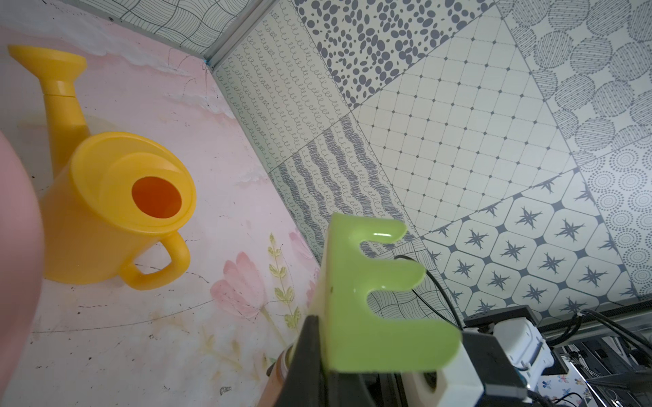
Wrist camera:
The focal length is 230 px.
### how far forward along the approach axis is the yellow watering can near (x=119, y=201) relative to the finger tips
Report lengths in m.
Roughly 0.095 m ahead of the tips.

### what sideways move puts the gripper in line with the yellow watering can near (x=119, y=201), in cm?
Probably 15.7 cm left.

